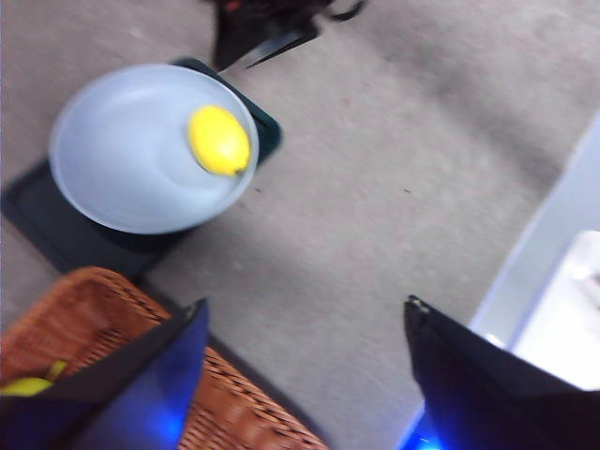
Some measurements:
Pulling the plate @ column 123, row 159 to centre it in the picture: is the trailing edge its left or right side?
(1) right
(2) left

(2)

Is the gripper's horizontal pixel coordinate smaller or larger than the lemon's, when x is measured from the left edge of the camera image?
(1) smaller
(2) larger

(2)

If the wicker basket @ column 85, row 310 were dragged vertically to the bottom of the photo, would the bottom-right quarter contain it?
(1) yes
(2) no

(2)

